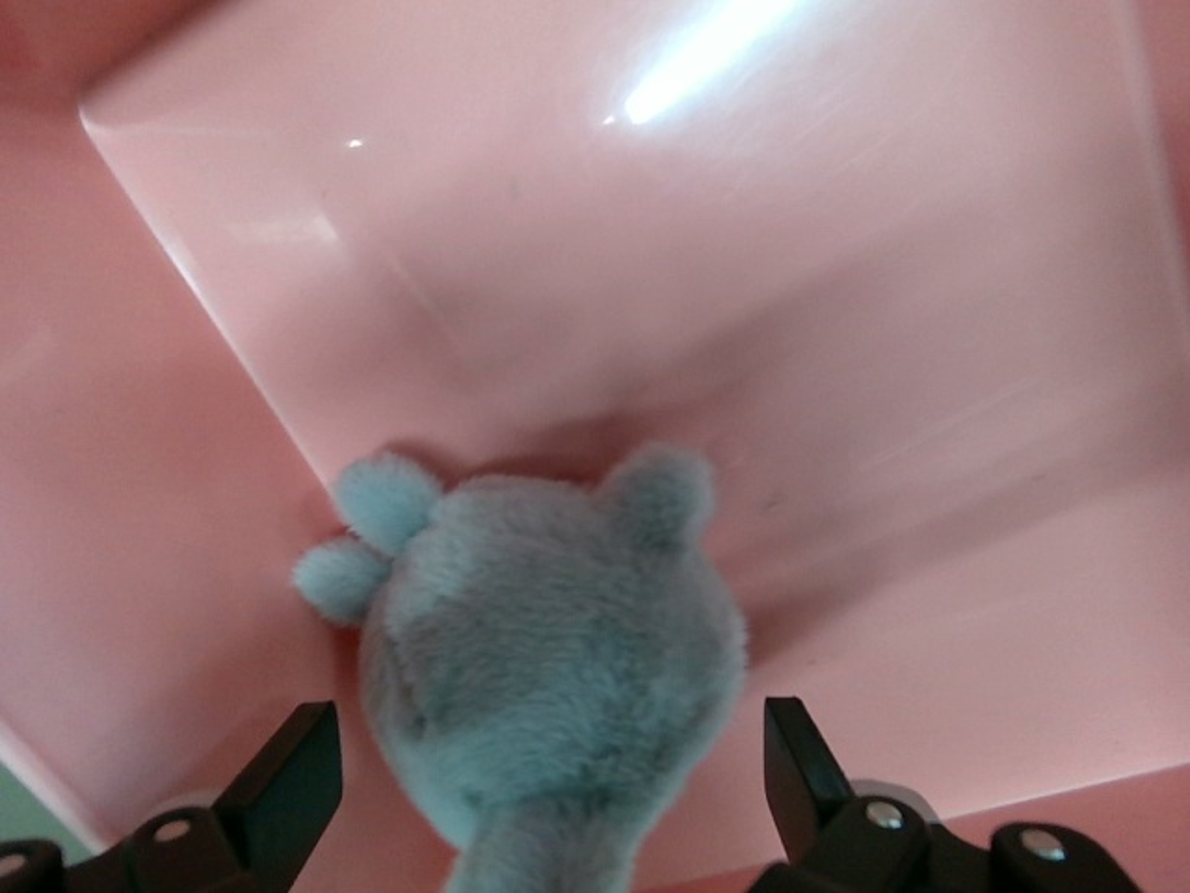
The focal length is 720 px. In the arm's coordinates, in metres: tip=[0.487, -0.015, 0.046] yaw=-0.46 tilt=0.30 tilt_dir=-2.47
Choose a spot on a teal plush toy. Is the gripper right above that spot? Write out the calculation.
Teal plush toy: pixel (551, 655)
Where the gripper would land: (551, 711)
Offset right in the picture ~ 0.003 m
Offset up in the picture ~ 0.026 m
Picture right, in the arm's axes = (cos(yaw), sin(yaw)) = (cos(-0.46), sin(-0.46)) = (0.896, -0.444)
Picture up, in the arm's axes = (-sin(yaw), cos(yaw)) = (0.444, 0.896)
Move = offset right * picture right + offset up * picture up = 0.003 * (0.896, -0.444) + 0.026 * (0.444, 0.896) = (0.014, 0.022) m
Target = tip + move = (0.487, -0.015) + (0.014, 0.022) = (0.501, 0.007) m
Length of the move = sqrt(0.014**2 + 0.022**2) = 0.026 m
Lined up (within 0.02 m)? 0.026 >= 0.02, so no
